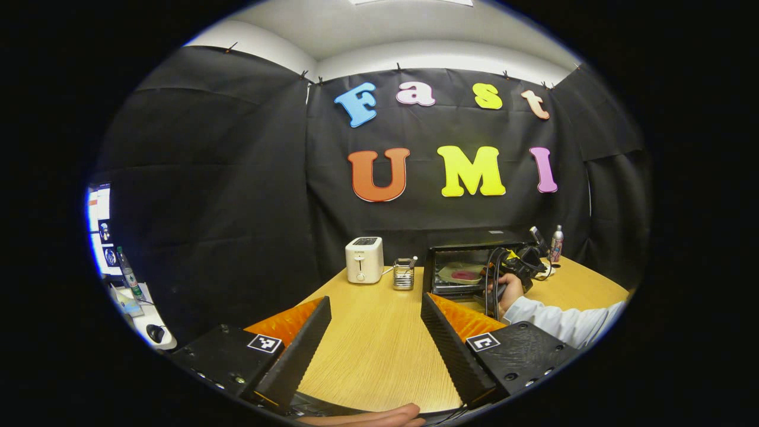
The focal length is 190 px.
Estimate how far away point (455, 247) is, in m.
0.445
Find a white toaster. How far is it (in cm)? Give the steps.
Location: (364, 257)
Edge pixels: (346, 261), (383, 259)
Apparent size = √((383 − 346)² + (261 − 259)²) = 37 px
True size ≈ 12.6 cm
Depth = focal length × true size / apparent size = 190 × 12.6 / 37 = 64.7 cm
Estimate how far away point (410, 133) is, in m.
0.868
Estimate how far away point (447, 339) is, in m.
0.081
